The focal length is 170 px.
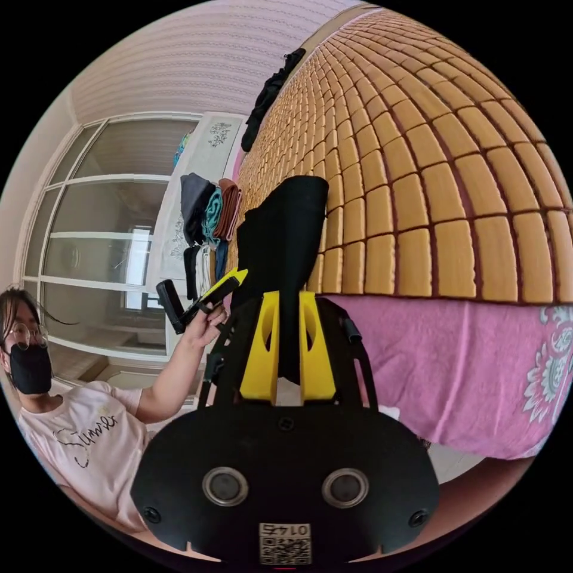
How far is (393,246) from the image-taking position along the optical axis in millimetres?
88

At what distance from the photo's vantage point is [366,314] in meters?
0.105

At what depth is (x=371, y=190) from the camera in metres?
0.101

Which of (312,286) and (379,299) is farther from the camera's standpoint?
(312,286)

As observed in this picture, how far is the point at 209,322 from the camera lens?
313 mm

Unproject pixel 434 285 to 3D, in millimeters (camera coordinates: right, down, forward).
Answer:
(75, -4, 65)

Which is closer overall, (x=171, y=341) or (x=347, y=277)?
(x=347, y=277)

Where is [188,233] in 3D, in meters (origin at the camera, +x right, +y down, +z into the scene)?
(-0.426, -0.256, 0.630)

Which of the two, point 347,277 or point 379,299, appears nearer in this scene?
point 379,299

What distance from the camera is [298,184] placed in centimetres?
14.1

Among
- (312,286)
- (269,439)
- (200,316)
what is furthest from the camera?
(200,316)

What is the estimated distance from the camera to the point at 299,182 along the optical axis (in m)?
0.140

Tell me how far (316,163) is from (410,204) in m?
0.141

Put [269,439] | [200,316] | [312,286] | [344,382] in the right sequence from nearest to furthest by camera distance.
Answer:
[269,439] → [344,382] → [312,286] → [200,316]

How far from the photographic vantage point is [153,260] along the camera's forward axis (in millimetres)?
903

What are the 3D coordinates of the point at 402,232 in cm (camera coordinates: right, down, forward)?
(6.9, -3.6, 8.2)

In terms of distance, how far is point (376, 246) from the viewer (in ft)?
0.325

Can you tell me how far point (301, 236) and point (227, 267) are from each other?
62.6 cm

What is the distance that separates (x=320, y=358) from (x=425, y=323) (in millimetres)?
60

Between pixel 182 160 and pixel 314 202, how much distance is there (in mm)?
1506

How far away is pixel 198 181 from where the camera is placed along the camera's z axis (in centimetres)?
56.5

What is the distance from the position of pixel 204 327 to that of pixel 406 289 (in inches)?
12.89
